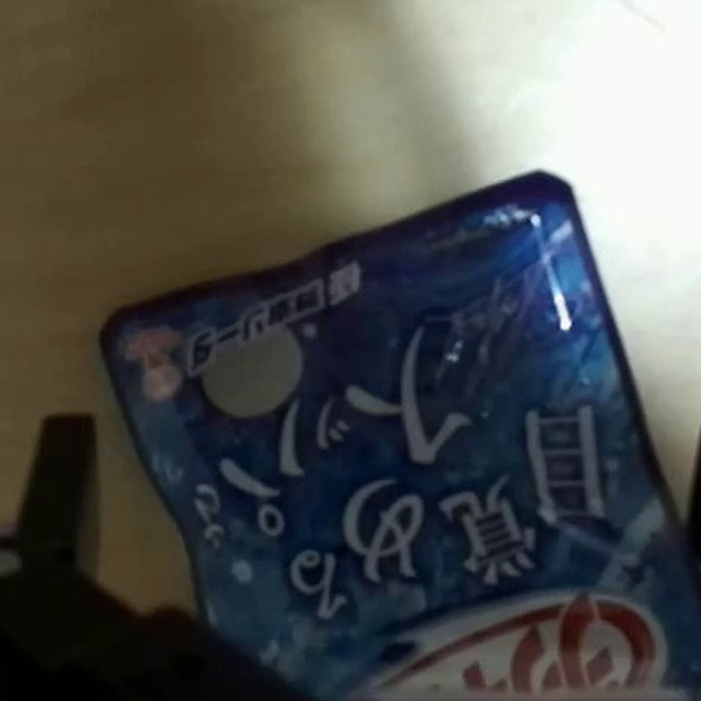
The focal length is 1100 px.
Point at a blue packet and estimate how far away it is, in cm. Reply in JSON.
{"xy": [380, 398], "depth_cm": 18.5}
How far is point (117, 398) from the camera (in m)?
0.195
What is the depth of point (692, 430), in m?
0.183
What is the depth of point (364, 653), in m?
0.182
